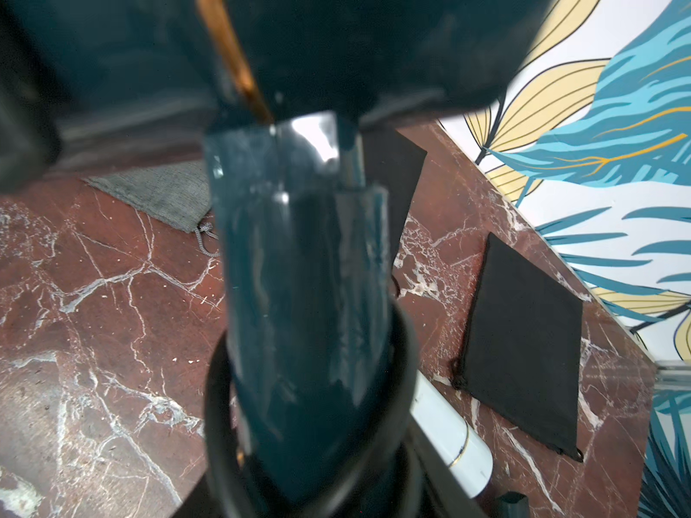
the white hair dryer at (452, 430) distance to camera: 31.2 centimeters
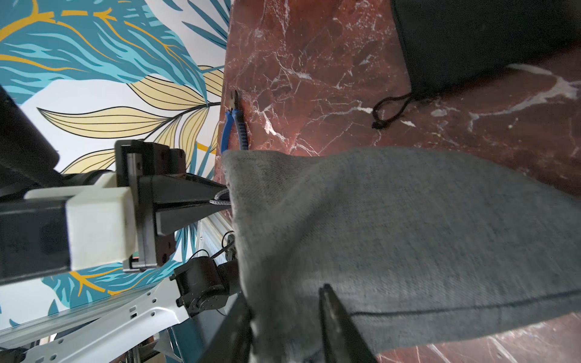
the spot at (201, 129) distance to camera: 60.8 centimeters
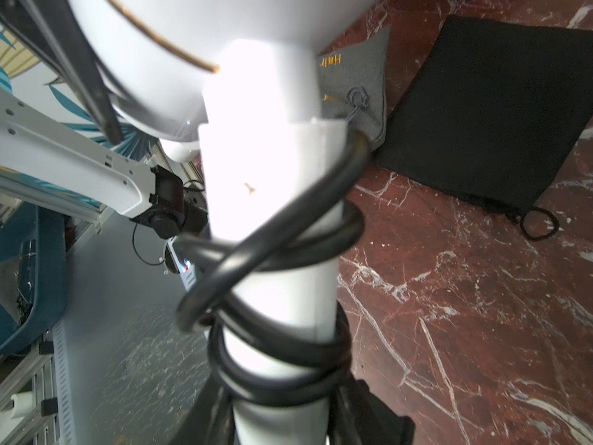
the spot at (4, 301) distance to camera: 59.2 centimeters
